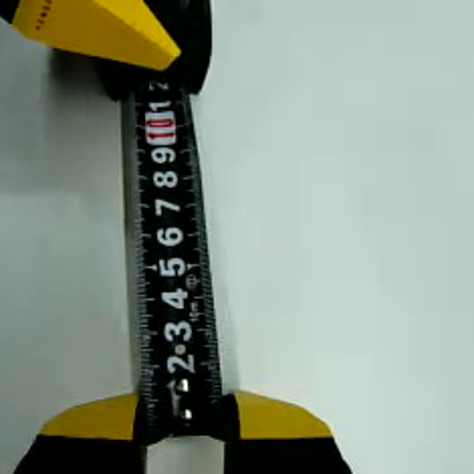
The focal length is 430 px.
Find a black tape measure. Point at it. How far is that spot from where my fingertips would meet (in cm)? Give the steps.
Where the fingertips would meet: at (197, 377), depth ≈ 12.5 cm
Black tape measure: at (178, 390), depth ≈ 10.5 cm
Ahead = object depth - fingertip depth = 10.5 - 12.5 = -2.0 cm
Right of the fingertips ≈ -0.6 cm
Down from the fingertips ≈ -0.6 cm
Total distance = √(ahead² + right² + down²) = √((-2.0)² + (-0.6)² + (-0.6)²) = 2.2 cm
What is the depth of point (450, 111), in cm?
16.5
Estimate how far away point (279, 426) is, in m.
0.083
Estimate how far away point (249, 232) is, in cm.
14.8
